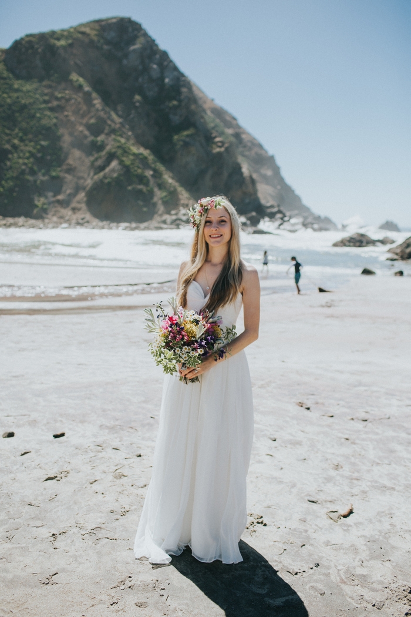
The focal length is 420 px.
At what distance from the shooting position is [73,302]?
13367 mm

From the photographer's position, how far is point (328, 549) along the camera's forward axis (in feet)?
9.41

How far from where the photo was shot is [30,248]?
32.0 m

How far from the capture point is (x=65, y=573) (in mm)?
2504

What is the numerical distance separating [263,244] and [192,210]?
5793 centimetres

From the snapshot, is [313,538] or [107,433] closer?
[313,538]

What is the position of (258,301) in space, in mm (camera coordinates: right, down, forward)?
(358, -50, 2842)

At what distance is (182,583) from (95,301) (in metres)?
11.9

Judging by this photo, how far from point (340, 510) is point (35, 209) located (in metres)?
85.5

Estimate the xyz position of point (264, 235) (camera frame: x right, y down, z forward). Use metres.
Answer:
(10.92, -13.53, 77.12)

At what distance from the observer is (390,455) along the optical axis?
13.7 ft

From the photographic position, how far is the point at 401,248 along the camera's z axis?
39062 millimetres

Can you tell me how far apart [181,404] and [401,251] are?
40.9 meters

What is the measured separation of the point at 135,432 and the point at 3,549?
189cm

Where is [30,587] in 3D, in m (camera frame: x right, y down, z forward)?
(-1.00, 1.60, 2.38)

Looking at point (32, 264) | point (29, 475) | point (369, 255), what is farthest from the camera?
point (369, 255)

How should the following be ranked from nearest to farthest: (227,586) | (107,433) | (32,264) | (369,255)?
(227,586)
(107,433)
(32,264)
(369,255)

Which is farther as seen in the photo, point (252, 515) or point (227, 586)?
point (252, 515)

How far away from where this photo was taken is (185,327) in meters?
2.56

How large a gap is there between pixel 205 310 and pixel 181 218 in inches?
3057

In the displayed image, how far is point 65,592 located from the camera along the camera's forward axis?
7.75 ft

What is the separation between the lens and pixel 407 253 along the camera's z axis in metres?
38.1
